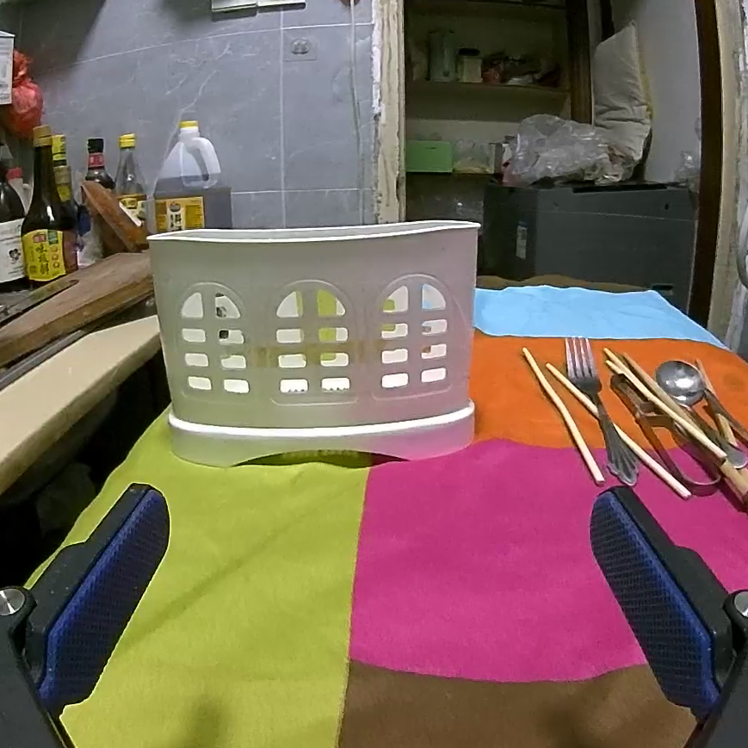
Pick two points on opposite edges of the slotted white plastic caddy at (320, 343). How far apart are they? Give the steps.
True span ≈ 17.6 cm
Edge pixels: (162, 349), (471, 338)
Apparent span = √((471 - 162)² + (349 - 338)²) = 309 px
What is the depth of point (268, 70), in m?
0.826
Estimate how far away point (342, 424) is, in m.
0.287
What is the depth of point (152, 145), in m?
0.868
